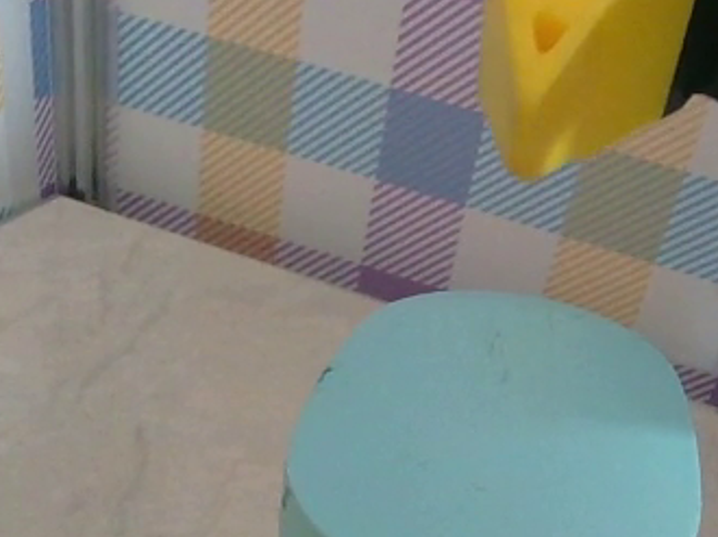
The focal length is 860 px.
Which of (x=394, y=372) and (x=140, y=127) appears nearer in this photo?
(x=394, y=372)

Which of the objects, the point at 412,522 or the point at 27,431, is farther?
the point at 27,431

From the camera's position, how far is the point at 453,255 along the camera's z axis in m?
0.79

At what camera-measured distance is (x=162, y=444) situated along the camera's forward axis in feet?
1.83

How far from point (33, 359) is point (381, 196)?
32.9 centimetres

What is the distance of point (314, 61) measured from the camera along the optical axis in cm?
77.0

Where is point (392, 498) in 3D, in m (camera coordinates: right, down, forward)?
(0.003, 0.019, 0.070)

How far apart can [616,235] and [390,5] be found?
274mm

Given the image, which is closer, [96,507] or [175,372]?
[96,507]

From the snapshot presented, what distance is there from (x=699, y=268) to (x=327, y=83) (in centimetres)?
36.5

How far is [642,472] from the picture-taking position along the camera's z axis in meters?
0.07

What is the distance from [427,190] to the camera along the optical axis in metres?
0.78

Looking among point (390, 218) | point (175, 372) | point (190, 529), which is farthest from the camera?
point (390, 218)

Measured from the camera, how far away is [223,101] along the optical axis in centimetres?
81.9

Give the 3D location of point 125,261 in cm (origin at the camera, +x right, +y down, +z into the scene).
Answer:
(-19.2, -0.5, 74.8)

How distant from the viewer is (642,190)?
2.305ft

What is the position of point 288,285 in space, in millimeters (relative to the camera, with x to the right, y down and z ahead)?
(-59, 16, 752)

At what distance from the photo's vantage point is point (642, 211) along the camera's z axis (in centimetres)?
70.9

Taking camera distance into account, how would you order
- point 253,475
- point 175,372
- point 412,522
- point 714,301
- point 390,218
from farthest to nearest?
point 390,218
point 714,301
point 175,372
point 253,475
point 412,522

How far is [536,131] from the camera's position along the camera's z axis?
117 mm

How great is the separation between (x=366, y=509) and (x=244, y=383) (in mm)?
565

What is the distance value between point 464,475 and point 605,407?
0.02 metres
